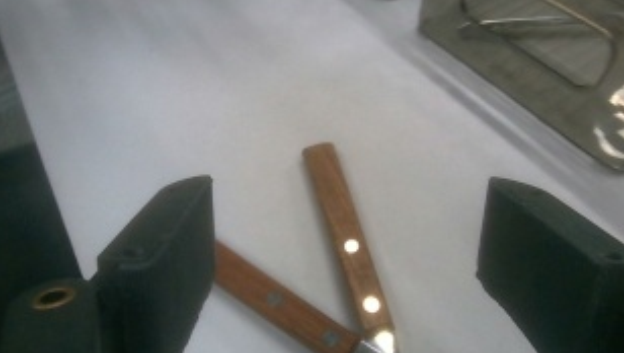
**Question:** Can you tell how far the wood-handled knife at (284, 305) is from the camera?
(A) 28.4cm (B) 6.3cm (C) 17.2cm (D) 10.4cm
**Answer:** (C) 17.2cm

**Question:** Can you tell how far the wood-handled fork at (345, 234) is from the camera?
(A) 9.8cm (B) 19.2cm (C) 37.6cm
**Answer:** (B) 19.2cm

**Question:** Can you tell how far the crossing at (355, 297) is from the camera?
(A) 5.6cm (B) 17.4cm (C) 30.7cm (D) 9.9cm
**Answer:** (B) 17.4cm

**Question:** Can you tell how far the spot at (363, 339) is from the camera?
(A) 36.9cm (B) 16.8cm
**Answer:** (B) 16.8cm

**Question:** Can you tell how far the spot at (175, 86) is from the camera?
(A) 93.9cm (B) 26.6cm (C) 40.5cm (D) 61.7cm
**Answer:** (B) 26.6cm

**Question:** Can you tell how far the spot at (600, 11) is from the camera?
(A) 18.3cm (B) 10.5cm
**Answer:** (A) 18.3cm

